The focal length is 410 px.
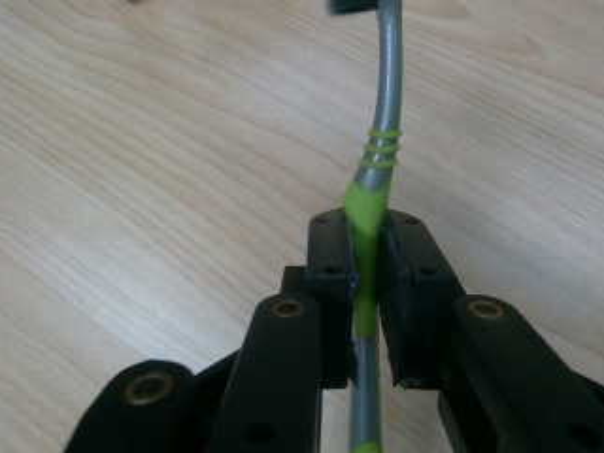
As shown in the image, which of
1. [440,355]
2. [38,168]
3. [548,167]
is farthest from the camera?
[38,168]

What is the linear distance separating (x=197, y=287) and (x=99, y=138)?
3.51 inches

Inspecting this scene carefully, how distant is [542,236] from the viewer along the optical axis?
169mm

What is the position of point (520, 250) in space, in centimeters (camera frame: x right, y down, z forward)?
(9.3, 1.0, 16.9)

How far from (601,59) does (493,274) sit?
0.112 meters

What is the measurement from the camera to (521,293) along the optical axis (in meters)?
0.166

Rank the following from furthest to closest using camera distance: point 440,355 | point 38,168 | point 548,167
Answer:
point 38,168
point 548,167
point 440,355

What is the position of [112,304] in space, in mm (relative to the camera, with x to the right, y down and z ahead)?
(-84, 35, 186)

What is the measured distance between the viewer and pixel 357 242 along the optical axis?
0.331 ft

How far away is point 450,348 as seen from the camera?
0.073m

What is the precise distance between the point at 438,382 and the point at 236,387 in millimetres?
43

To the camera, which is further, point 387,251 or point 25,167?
point 25,167

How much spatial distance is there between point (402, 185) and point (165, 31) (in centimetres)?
14.3

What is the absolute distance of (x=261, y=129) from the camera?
193 mm

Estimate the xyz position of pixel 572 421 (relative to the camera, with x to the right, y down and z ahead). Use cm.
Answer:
(3.2, 2.3, 4.7)

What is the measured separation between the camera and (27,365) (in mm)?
185

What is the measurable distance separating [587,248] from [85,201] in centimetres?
22.5

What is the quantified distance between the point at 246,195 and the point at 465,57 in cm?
12.1

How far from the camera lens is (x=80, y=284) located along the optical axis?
0.189 meters

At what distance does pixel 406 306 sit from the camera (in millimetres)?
77

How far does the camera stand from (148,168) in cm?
19.6

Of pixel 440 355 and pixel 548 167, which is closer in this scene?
pixel 440 355

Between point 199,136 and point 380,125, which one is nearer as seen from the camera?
point 380,125
